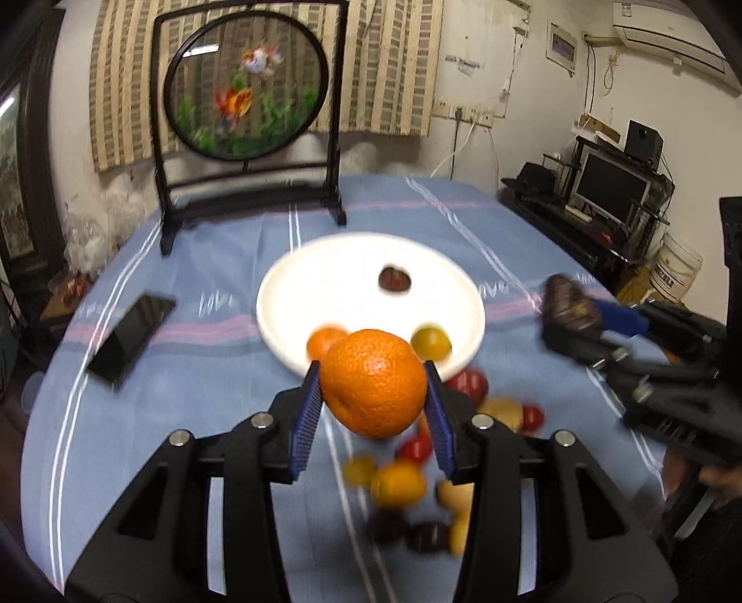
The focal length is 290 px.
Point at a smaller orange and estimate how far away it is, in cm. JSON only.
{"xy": [323, 337], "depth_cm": 24.4}
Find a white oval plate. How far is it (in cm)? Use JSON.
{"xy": [323, 283], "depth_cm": 36.2}
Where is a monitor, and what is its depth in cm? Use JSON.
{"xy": [598, 176], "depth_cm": 105.3}
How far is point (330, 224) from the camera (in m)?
0.519
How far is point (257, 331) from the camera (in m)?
0.281
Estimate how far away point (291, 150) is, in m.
1.015
